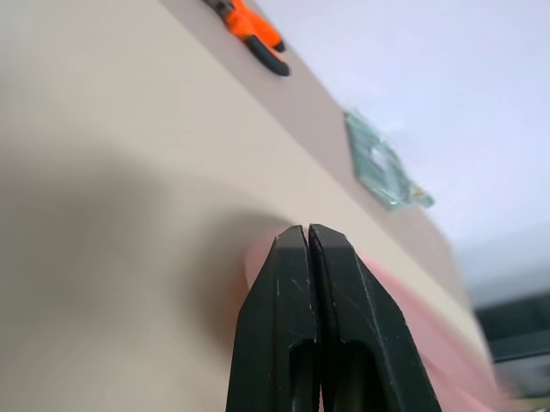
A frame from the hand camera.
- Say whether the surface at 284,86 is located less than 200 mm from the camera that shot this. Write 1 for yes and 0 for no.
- 0
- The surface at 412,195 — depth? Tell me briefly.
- The depth is 518 mm.
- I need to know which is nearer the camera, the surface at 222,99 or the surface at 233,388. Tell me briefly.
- Pretty sure it's the surface at 233,388.
